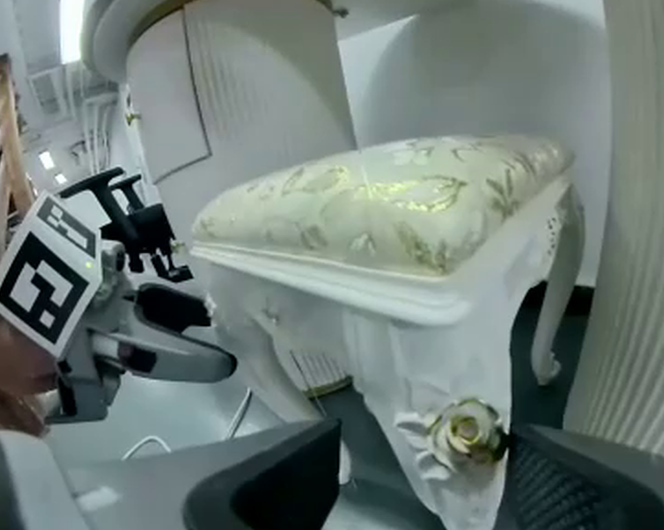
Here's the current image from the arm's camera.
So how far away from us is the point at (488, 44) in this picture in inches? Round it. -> 17 in.
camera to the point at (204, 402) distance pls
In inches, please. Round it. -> 25 in.
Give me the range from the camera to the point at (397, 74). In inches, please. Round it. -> 25 in.
